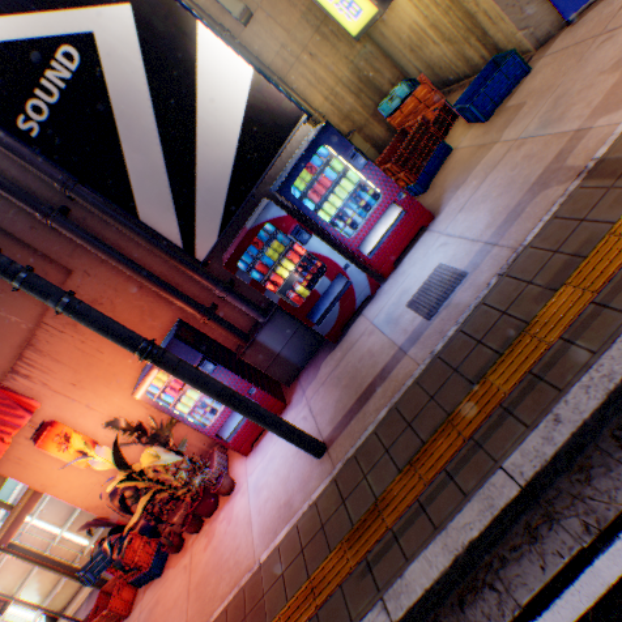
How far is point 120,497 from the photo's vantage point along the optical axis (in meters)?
6.18

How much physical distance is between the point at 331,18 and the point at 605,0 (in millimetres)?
5088

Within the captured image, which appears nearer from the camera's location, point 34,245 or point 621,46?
point 621,46

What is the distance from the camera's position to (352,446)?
465 cm

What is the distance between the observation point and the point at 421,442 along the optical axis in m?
3.86

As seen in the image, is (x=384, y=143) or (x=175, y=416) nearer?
(x=175, y=416)

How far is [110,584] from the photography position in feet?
24.6

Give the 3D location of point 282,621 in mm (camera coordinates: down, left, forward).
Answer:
(2948, 276, 3924)

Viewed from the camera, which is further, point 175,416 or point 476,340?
point 175,416

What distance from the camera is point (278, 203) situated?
6495 millimetres

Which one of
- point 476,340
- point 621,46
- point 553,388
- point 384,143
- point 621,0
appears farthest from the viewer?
point 384,143

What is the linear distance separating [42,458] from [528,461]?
736cm

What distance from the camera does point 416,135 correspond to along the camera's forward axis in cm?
683

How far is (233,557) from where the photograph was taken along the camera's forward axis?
5.30 m

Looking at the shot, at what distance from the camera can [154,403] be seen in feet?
19.9

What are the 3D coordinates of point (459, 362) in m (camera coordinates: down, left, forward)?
(0.49, -1.40, 4.07)

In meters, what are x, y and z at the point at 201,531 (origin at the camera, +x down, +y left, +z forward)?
(3.48, 1.74, 6.47)

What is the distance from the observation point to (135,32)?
17.5ft

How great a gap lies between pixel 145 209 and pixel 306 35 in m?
5.92

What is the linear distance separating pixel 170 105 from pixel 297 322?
3.58 meters

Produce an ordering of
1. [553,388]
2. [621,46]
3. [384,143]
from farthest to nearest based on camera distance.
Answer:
[384,143], [621,46], [553,388]

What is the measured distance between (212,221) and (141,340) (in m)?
2.57

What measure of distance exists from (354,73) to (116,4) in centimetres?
569
